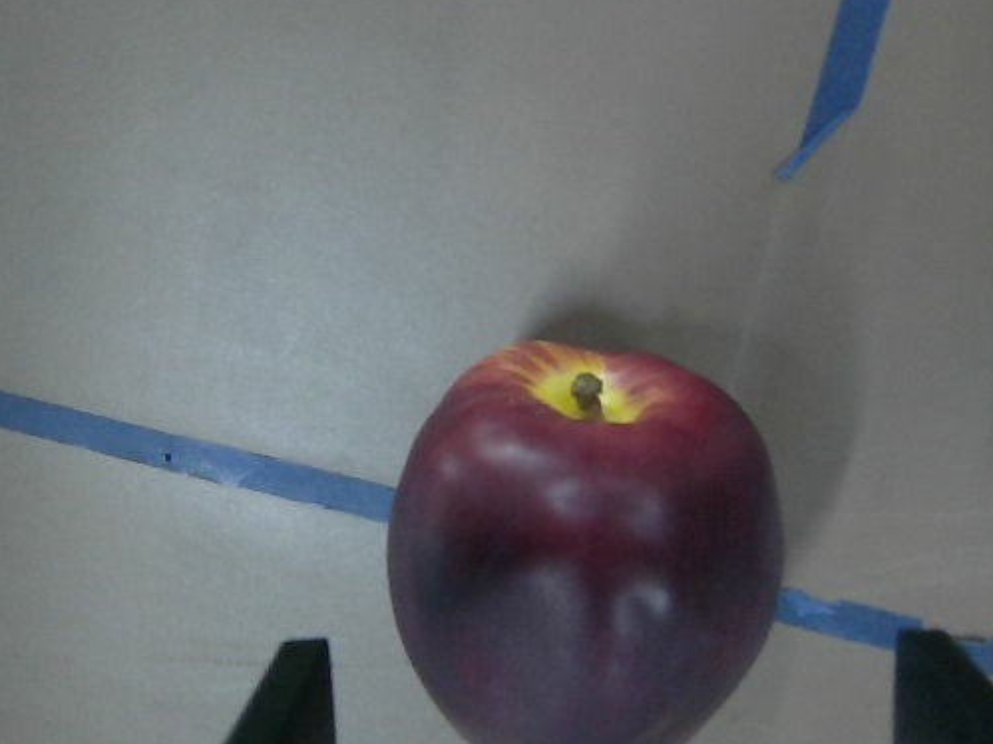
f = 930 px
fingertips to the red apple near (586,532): 2.2 cm
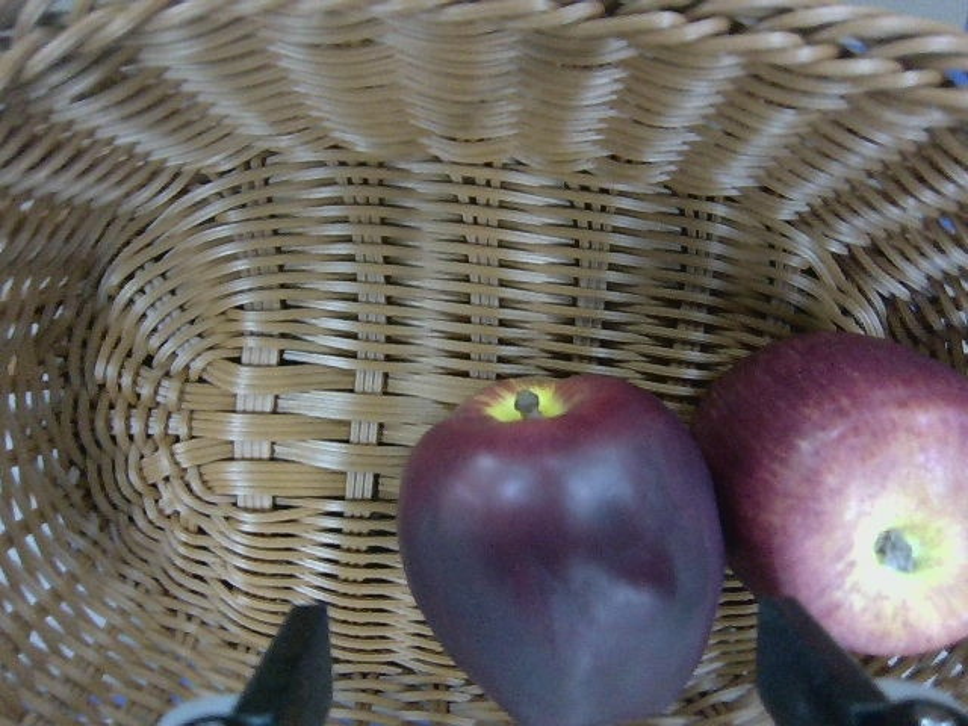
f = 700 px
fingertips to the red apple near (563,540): 2.1 cm
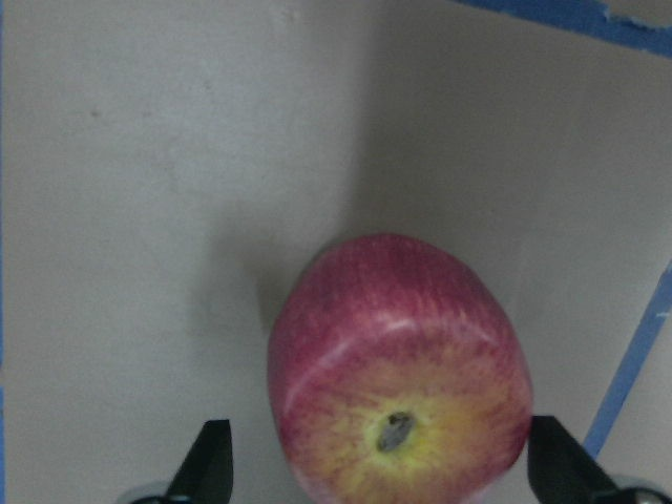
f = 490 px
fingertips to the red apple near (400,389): 5.3 cm
